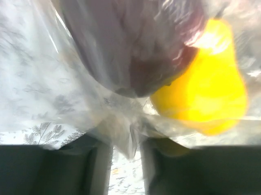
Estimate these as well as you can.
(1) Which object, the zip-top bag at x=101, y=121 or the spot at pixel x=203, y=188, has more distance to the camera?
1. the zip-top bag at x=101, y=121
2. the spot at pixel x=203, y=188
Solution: 1
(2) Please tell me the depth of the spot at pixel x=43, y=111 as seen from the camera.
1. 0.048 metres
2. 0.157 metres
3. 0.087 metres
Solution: 2
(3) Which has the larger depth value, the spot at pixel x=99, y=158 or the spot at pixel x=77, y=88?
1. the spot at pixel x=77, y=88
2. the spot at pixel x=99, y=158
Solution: 1
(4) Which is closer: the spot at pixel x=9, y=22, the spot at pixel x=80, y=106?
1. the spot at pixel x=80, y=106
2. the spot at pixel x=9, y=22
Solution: 2
